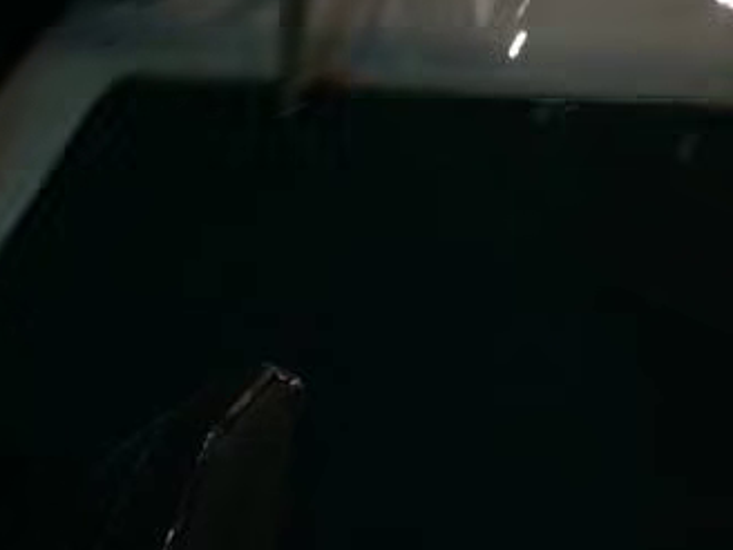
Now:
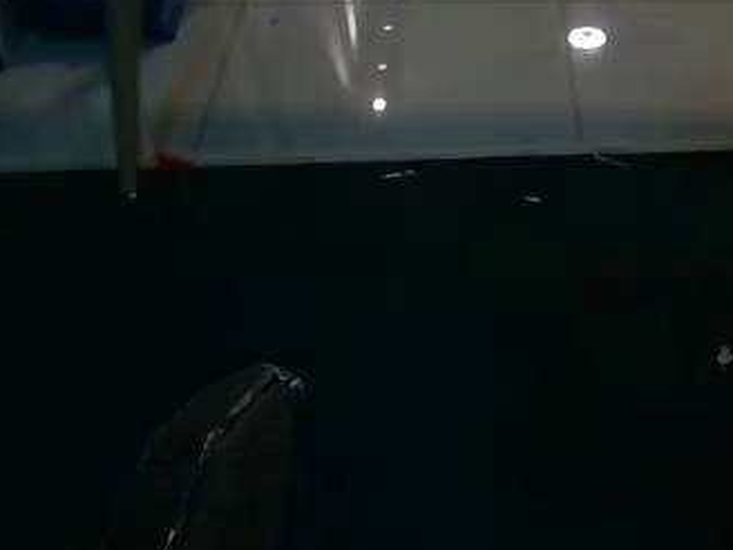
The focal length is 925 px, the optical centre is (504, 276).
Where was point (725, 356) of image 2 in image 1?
out of view
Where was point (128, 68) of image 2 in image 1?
out of view
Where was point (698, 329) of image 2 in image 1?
out of view
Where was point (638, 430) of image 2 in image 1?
out of view
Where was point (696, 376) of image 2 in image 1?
out of view
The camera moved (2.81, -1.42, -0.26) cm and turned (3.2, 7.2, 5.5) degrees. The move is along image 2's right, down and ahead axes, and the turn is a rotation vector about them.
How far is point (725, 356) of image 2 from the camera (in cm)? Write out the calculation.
Same point in image 1: out of view, so can't triangulate
Depth by eye ≈ 108.3 cm
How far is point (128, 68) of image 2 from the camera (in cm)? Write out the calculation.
Same point in image 1: out of view, so can't triangulate
Depth by eye ≈ 116.7 cm
